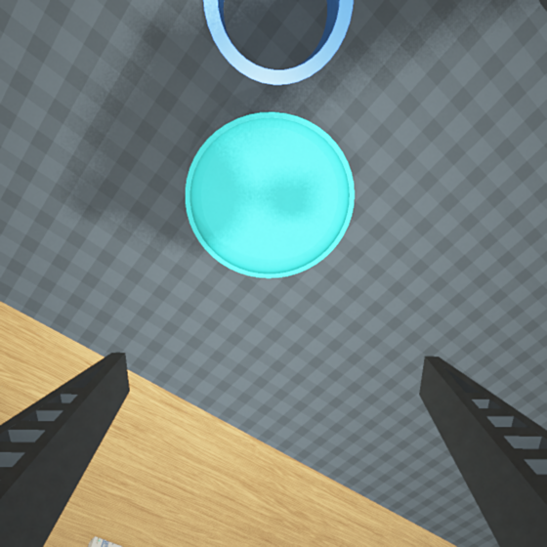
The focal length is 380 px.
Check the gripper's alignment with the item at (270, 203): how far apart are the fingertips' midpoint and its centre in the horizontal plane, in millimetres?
10
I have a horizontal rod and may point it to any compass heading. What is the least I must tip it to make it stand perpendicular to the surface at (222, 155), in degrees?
89
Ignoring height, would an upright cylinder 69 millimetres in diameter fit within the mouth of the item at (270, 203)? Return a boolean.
True
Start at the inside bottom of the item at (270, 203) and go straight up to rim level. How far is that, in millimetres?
9
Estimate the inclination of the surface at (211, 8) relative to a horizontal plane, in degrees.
0
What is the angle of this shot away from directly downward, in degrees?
27
